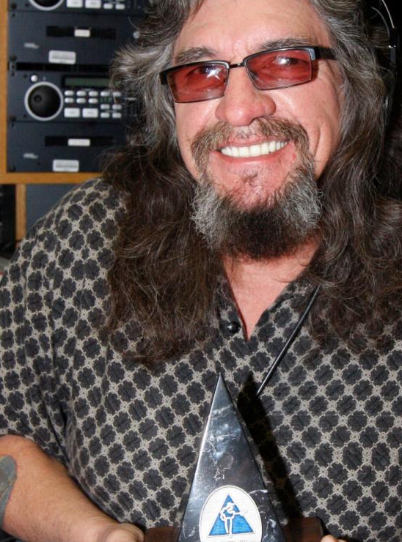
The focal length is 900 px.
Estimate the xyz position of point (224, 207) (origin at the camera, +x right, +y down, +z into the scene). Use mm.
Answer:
(30, -82, 1149)

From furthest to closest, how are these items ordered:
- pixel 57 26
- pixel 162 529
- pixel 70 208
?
1. pixel 57 26
2. pixel 70 208
3. pixel 162 529

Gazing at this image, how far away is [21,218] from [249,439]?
121cm

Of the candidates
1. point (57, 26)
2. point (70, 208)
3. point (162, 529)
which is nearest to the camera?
point (162, 529)

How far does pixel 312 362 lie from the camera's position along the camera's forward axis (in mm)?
1132

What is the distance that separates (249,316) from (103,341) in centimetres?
19

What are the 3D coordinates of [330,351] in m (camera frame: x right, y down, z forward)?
(0.16, 0.10, 1.13)

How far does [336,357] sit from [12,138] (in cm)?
107

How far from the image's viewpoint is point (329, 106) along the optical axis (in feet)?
3.81

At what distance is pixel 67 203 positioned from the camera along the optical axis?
127cm

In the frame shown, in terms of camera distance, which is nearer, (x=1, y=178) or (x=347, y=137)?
(x=347, y=137)

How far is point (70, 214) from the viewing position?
125 centimetres

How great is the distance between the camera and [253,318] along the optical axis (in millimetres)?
1190

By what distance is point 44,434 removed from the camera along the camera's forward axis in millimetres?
1231

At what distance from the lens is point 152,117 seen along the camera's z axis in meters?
1.30

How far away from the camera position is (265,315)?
1147mm

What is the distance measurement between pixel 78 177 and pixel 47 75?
0.23 meters

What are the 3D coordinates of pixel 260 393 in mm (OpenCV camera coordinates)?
(74, 153, 1120)

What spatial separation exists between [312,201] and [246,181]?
0.29 feet

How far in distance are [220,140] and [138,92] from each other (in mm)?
236

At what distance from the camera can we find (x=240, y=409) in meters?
1.12

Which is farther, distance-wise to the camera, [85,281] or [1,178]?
[1,178]
